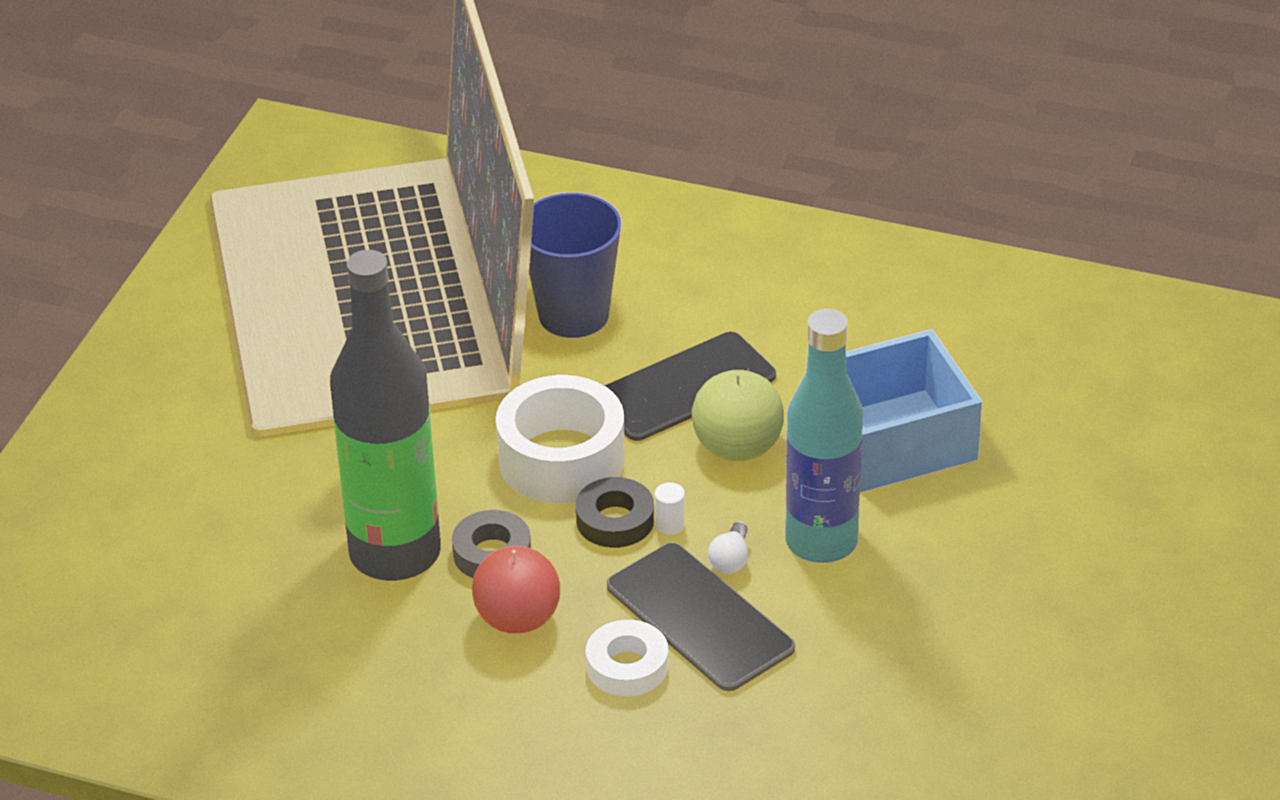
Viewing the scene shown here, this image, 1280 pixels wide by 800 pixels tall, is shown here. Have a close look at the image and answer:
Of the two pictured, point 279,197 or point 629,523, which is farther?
point 279,197

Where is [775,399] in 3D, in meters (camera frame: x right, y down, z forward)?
(0.112, 0.000, 2.611)

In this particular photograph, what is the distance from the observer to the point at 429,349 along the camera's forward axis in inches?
107.67

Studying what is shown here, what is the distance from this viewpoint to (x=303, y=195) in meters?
2.90

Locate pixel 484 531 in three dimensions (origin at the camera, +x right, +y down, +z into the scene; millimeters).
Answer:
(-127, 107, 2567)

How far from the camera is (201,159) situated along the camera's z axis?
4.26 m

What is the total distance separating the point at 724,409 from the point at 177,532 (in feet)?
1.51

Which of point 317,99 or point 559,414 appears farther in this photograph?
point 317,99

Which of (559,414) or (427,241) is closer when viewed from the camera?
(559,414)

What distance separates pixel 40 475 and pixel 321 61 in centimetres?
185.9

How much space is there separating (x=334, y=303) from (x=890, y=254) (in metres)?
0.50

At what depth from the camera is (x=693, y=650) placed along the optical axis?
8.091ft

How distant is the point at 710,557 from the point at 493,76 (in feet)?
1.54

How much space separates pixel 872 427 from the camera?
2572 millimetres

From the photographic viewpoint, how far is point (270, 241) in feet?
9.36

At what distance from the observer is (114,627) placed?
250.8 centimetres

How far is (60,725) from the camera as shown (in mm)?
2430
